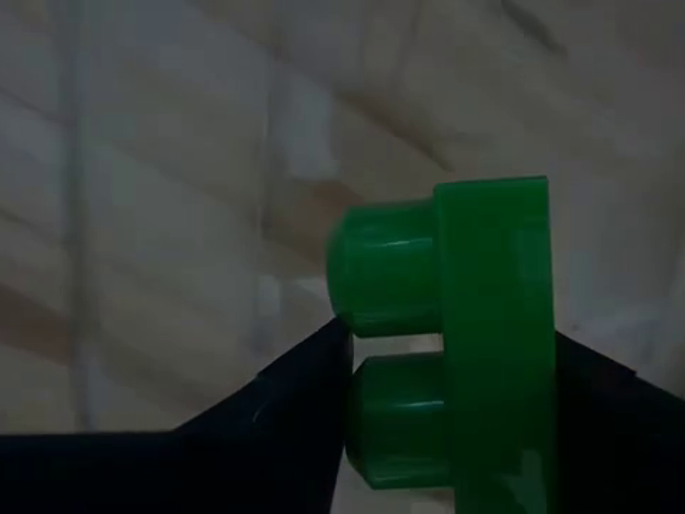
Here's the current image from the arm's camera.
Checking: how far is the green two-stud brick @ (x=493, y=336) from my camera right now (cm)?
8.0 centimeters.
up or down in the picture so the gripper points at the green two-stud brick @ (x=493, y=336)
Up.
